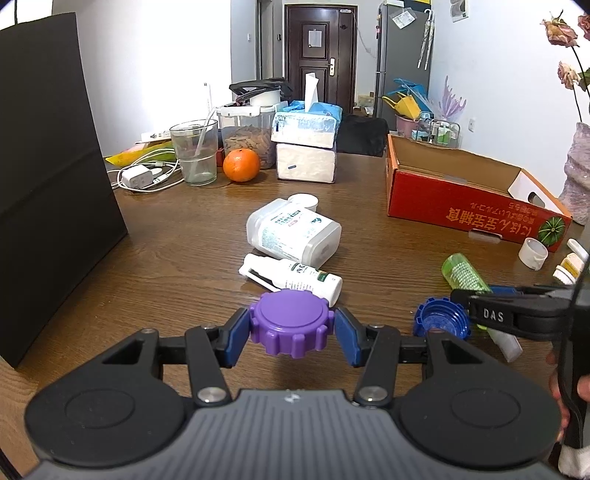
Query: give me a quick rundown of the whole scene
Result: A cluttered brown wooden table holds bottles, loose lids, tissue packs, a glass, an orange fruit and an open red cardboard box. A black gripper with blue parts is in the foreground with a purple scalloped lid at its jaws. Behind the table are white walls, a dark door and a grey fridge.
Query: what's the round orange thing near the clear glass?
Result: It looks like an orange or a similar citrus fruit.
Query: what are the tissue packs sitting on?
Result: the wooden table
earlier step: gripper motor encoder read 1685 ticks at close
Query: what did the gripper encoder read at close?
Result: 1685 ticks
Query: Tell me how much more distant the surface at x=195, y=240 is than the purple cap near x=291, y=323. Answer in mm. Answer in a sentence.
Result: The distance from the camera to the surface at x=195, y=240 exceeds that to the purple cap near x=291, y=323 by 186 mm.
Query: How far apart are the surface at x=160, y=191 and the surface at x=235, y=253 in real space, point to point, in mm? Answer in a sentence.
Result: The direct distance between the surface at x=160, y=191 and the surface at x=235, y=253 works out to 249 mm.
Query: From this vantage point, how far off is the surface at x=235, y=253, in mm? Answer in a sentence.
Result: Relative to the camera, the surface at x=235, y=253 sits at a depth of 308 mm.
